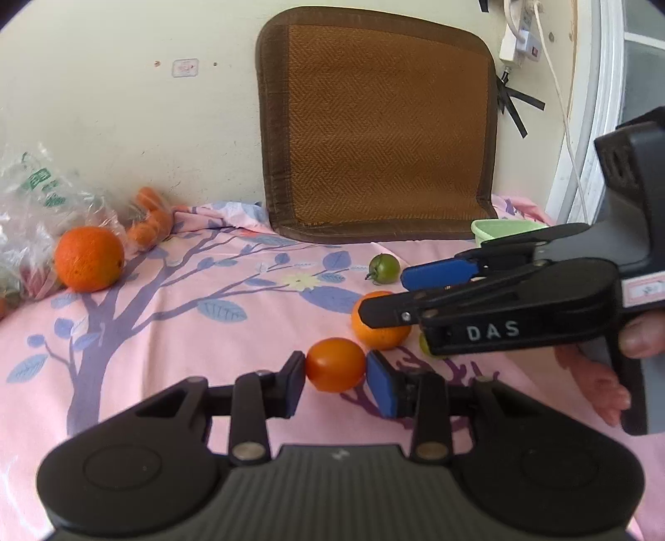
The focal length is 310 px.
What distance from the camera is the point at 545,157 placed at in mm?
535

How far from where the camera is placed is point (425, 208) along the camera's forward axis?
0.466m

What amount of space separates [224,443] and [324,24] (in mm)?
441

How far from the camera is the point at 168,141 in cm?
32.4

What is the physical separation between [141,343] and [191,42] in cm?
35.3

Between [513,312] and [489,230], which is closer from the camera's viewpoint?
[513,312]

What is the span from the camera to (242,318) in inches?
8.67

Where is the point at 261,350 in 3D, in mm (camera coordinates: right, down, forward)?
(-52, 42, 196)

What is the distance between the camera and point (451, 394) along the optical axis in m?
0.096

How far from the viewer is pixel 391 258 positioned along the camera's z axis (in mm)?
278

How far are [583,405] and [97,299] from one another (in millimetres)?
408

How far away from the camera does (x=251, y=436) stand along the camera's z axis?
0.211 ft

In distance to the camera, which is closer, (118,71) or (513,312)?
(513,312)

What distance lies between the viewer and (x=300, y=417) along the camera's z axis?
157 millimetres

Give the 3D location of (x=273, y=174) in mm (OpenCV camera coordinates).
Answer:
(-90, -149, 390)

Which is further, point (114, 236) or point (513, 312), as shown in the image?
point (114, 236)

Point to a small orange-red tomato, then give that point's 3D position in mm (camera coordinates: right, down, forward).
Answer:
[336,364], at (-2, 37, 145)

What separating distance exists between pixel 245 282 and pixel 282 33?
0.309 m
